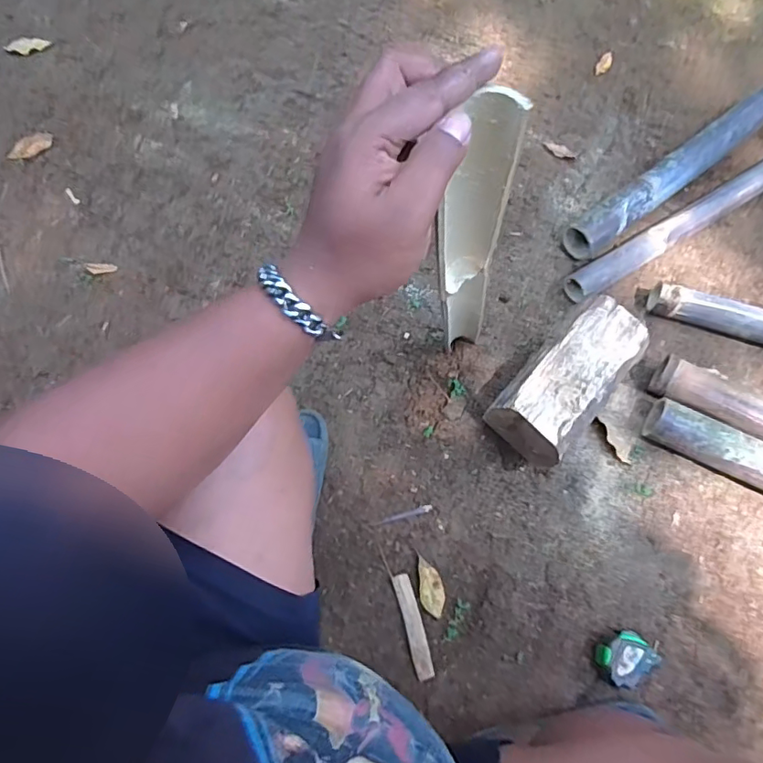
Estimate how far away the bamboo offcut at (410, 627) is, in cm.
79.5
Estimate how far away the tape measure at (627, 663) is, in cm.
77.4
